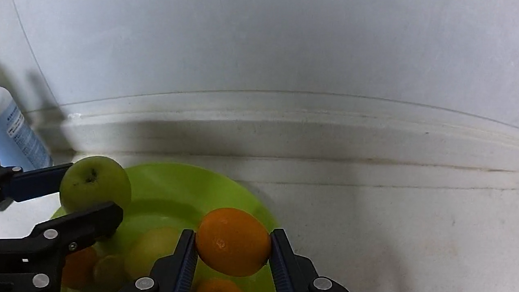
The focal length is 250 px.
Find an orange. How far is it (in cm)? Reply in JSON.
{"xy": [232, 242], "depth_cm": 10.4}
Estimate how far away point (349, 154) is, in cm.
21.7
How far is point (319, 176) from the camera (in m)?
0.215
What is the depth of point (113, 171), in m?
0.139
